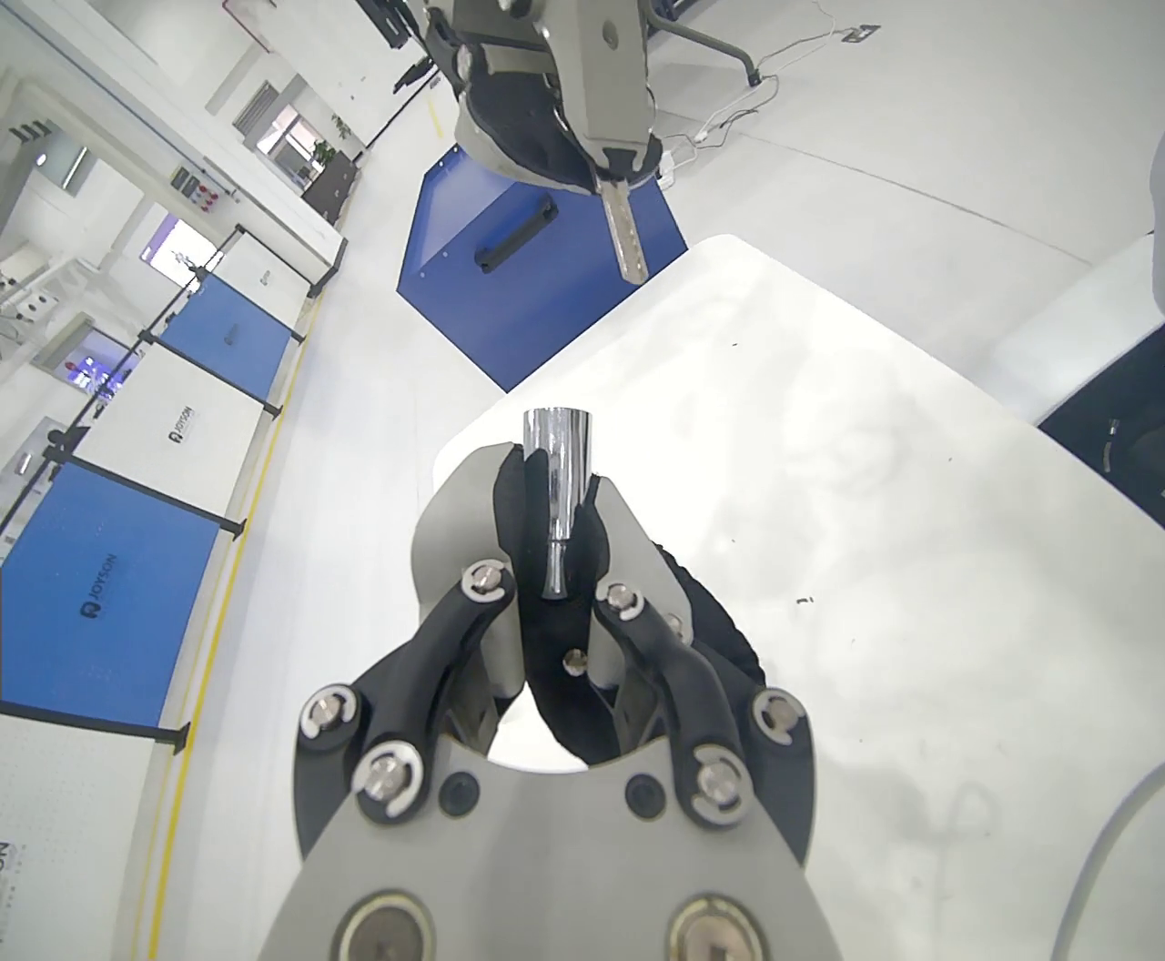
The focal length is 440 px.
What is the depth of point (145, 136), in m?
3.668
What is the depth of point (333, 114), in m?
5.616
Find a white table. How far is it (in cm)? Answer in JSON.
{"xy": [820, 440], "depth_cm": 39.2}
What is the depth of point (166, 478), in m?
2.998
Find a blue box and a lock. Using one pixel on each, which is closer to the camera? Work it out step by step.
Blue box: pixel (508, 247), depth ≈ 62.7 cm
Lock: pixel (555, 473), depth ≈ 11.0 cm
Depths: 11.0 < 62.7
Closer to the camera: lock
